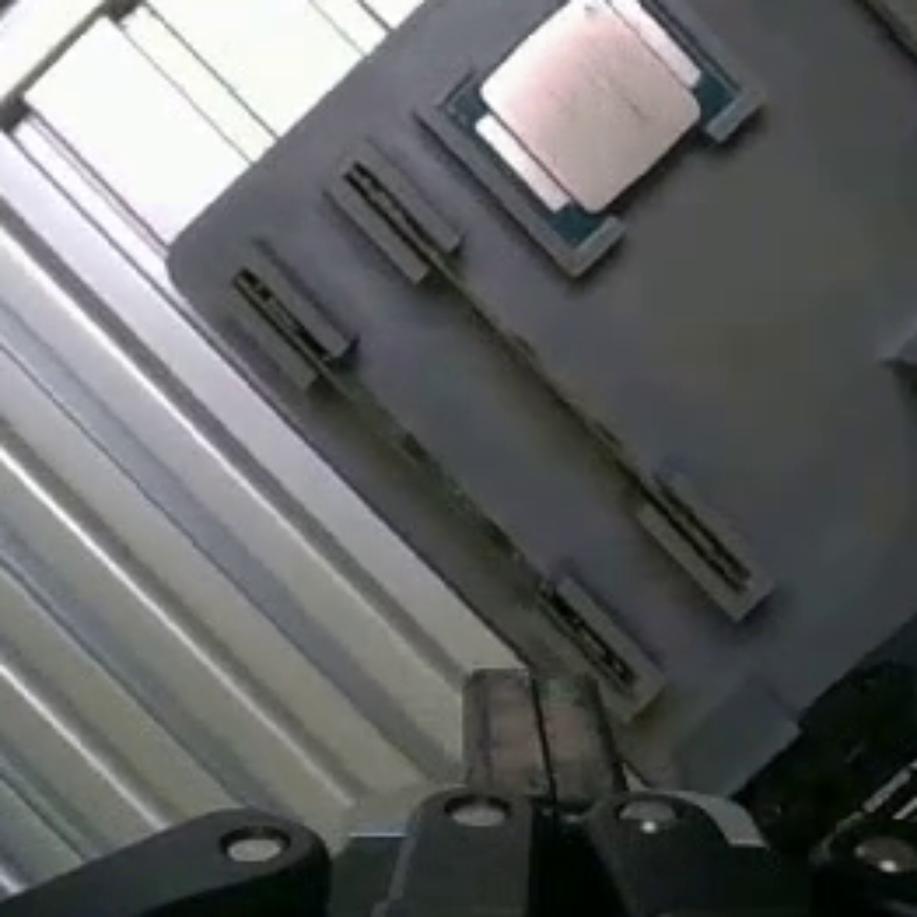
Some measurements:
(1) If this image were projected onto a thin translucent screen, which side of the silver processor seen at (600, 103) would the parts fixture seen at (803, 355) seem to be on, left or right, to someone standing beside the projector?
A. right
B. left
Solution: A. right
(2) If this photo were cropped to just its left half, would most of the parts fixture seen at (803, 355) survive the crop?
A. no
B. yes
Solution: A. no
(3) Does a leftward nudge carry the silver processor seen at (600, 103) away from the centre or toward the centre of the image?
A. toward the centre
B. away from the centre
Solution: A. toward the centre
